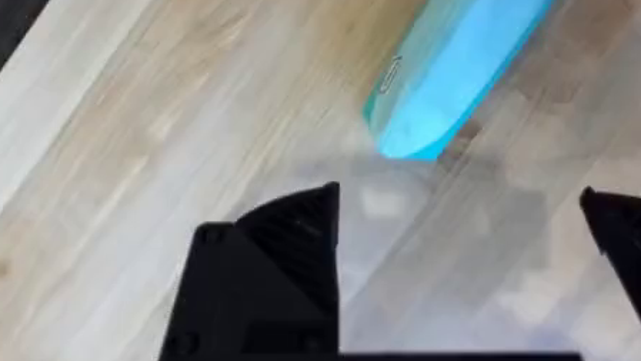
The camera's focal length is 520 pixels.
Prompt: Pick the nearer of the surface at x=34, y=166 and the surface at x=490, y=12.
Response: The surface at x=490, y=12

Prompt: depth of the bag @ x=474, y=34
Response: 36.8 centimetres

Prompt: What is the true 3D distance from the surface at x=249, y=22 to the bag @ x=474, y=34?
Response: 21.5 centimetres

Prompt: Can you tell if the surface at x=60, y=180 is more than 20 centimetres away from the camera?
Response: Yes

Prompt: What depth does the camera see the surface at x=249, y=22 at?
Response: 48.4 centimetres

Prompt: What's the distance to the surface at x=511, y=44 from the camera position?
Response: 39.3 centimetres

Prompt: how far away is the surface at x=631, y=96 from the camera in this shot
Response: 42.5 centimetres

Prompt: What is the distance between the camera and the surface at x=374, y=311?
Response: 45.6 centimetres

